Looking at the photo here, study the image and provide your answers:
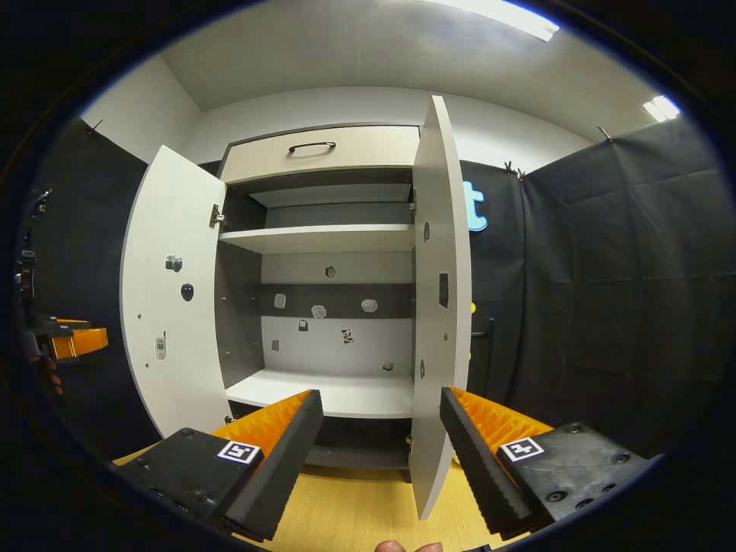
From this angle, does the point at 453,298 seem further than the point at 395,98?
No

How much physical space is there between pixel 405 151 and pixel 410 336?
63.4cm

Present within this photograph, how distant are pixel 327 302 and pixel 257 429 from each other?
0.717m

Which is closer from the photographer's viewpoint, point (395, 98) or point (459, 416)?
point (459, 416)

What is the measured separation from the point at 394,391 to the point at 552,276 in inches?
35.49

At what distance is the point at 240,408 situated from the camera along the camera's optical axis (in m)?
0.525

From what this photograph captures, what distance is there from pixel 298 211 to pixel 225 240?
1.052ft

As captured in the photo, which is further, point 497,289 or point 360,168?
point 497,289

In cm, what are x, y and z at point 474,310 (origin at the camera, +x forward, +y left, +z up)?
(101.0, -47.4, -17.1)

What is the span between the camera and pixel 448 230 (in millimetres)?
245

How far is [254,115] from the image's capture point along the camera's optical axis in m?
1.178

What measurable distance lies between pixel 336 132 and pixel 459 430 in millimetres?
669

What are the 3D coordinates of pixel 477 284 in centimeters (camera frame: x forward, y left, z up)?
(102.5, -48.8, -3.9)

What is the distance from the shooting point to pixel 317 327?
790 mm

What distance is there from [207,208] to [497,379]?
1.355m

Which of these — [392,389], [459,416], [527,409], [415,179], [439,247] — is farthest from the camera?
[527,409]

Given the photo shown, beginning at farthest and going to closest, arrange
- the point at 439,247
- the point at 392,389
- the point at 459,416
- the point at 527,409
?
the point at 527,409, the point at 392,389, the point at 439,247, the point at 459,416

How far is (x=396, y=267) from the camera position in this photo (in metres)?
0.805

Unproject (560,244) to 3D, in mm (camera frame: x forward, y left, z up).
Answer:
(863, -868, 168)

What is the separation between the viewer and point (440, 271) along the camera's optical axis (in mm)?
285

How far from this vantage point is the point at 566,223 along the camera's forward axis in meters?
0.826

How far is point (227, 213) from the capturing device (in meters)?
0.558

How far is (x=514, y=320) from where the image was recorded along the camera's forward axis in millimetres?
1021
